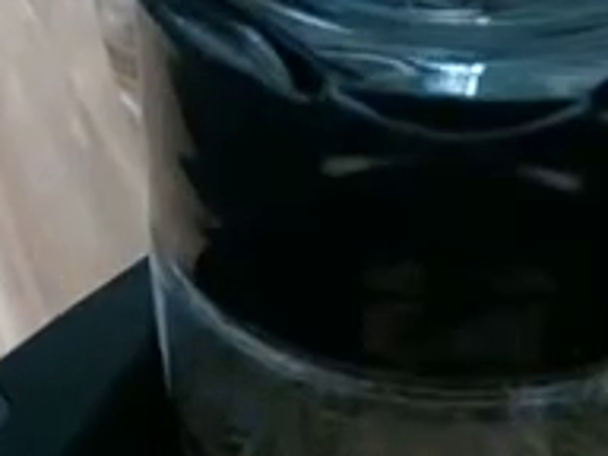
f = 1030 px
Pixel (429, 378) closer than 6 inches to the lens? yes
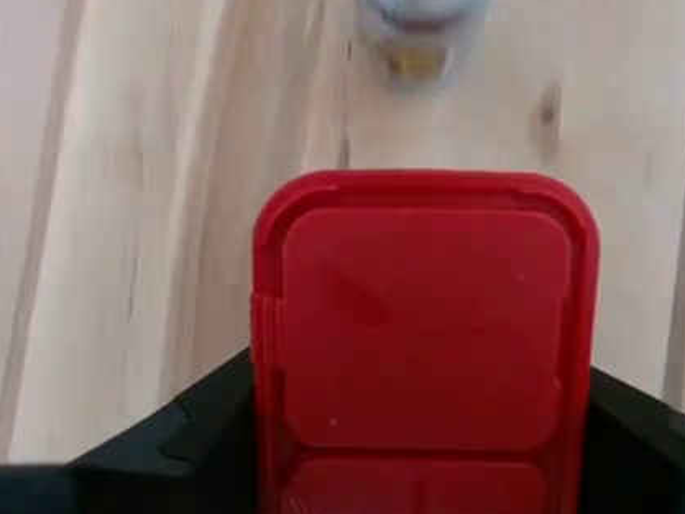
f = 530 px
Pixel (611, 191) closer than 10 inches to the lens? yes
